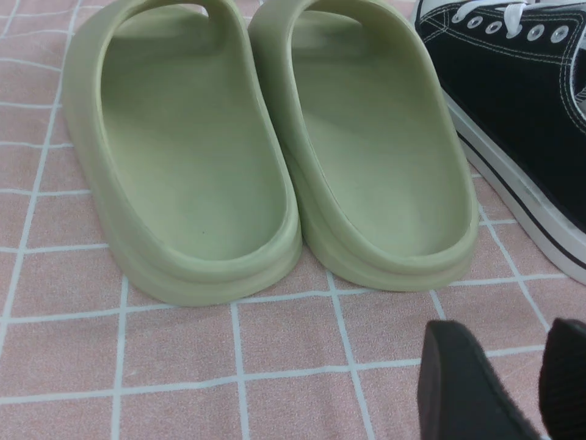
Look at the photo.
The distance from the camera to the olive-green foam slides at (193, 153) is 32.0 cm.
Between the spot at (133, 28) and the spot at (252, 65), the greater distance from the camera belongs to the spot at (133, 28).
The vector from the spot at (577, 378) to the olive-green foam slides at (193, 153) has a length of 25.2 cm.
